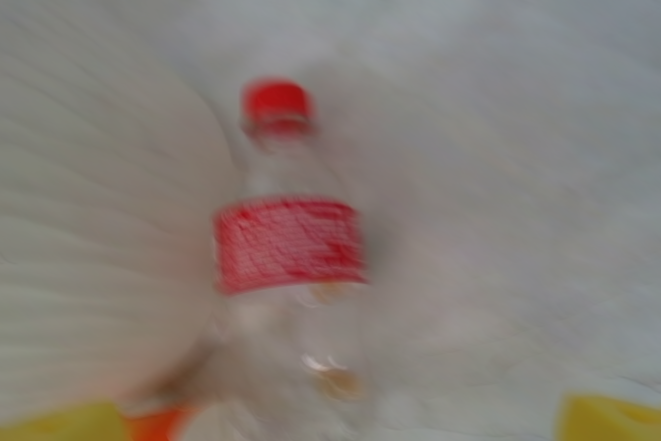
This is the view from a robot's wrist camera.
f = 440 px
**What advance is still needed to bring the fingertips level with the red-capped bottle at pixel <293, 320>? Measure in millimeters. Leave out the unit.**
70

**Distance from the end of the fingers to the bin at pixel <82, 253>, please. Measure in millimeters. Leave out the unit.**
116

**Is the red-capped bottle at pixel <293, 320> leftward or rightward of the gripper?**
left

